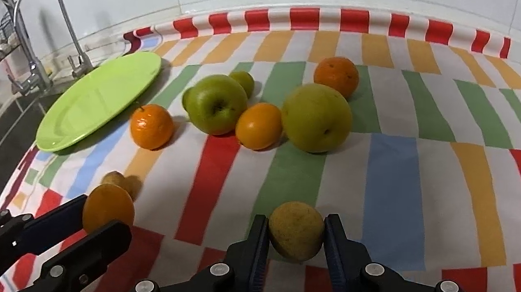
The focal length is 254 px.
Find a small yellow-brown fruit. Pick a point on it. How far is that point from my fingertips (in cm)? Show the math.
Where the fingertips would meet: at (298, 223), depth ≈ 12.9 cm
Small yellow-brown fruit: at (297, 230), depth ≈ 10.7 cm
Ahead = object depth - fingertip depth = 10.7 - 12.9 = -2.2 cm
Right of the fingertips ≈ -0.1 cm
Down from the fingertips ≈ -0.3 cm
Straight-line distance = √(ahead² + right² + down²) = √((-2.2)² + (-0.1)² + (-0.3)²) = 2.2 cm
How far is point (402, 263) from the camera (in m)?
0.13
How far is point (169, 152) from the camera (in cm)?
19.8
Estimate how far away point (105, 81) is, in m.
0.31
